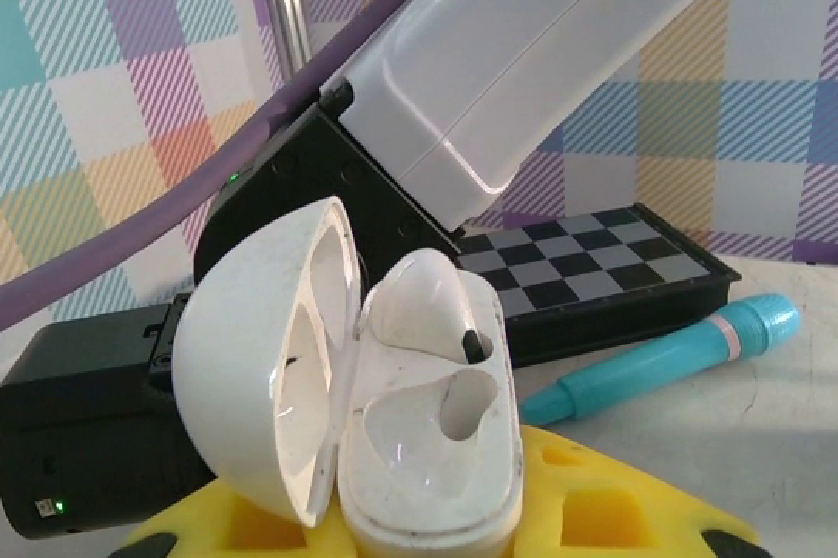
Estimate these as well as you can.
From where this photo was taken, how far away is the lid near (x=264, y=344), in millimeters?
61 millimeters
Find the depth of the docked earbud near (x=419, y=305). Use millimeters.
80 millimeters
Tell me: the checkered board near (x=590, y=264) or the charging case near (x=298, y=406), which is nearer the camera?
the charging case
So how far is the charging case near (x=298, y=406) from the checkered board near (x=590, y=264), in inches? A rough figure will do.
21 inches
